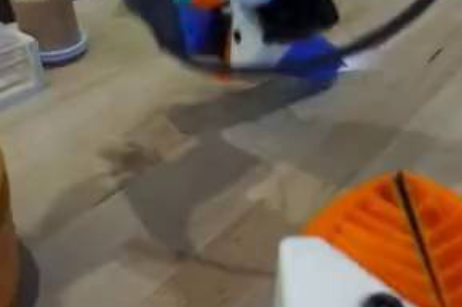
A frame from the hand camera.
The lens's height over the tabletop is 28.8 cm.
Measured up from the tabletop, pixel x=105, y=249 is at 0.0 cm.
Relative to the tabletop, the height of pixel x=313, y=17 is 12.7 cm.
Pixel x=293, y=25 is 12.3 cm above the tabletop.
